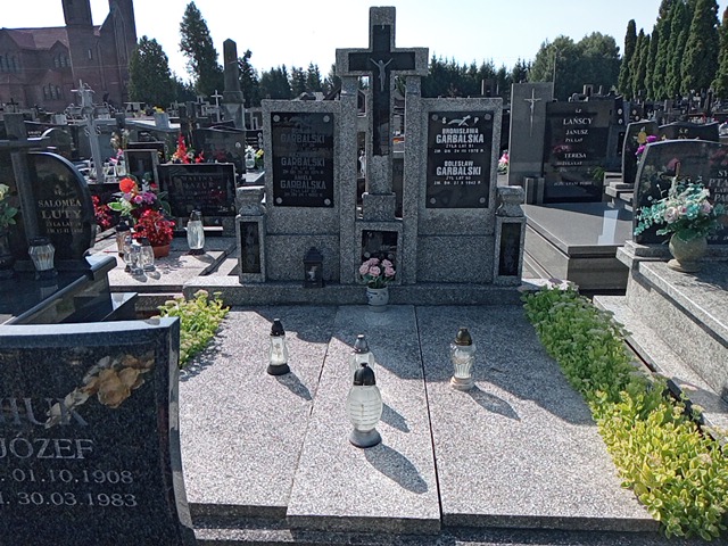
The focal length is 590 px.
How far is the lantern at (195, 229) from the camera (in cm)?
459.8
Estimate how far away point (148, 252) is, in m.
4.57
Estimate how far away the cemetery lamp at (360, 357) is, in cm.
253.7
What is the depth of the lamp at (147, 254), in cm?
463.0
